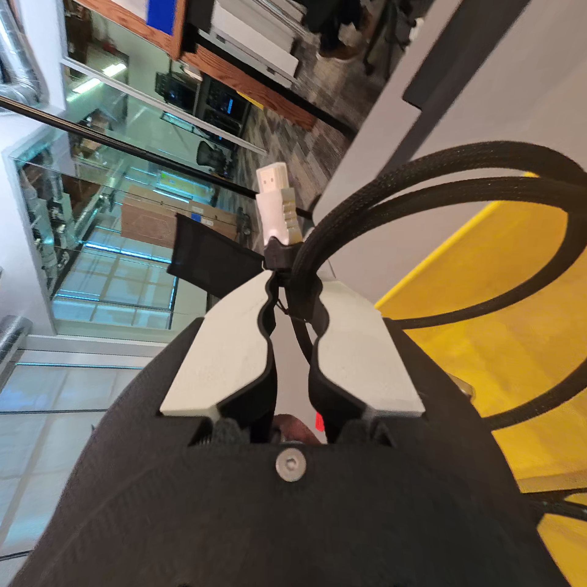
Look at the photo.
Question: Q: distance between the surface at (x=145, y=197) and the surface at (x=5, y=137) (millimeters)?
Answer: 1206

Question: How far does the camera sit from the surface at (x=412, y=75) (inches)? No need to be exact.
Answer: 15

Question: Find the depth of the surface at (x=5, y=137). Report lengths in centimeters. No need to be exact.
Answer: 221

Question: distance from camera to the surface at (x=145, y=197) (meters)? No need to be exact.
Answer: 3.21

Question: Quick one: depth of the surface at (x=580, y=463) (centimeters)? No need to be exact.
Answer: 17

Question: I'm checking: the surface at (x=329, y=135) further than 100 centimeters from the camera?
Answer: Yes.

